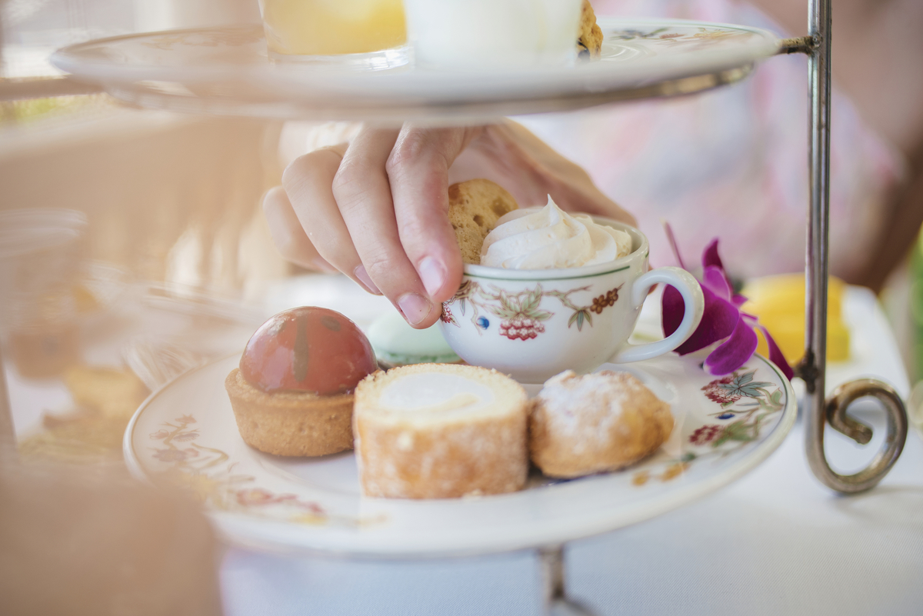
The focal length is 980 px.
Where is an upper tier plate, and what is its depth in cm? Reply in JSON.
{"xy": [411, 91], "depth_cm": 23.8}
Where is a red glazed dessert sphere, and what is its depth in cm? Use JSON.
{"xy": [308, 352], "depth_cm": 35.2}
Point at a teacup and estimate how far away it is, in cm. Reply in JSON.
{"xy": [563, 314], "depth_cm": 34.9}
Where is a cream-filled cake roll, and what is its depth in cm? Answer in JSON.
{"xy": [439, 431], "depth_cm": 29.9}
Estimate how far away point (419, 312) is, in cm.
35.1
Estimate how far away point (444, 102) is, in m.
0.240
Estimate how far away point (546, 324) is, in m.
0.350
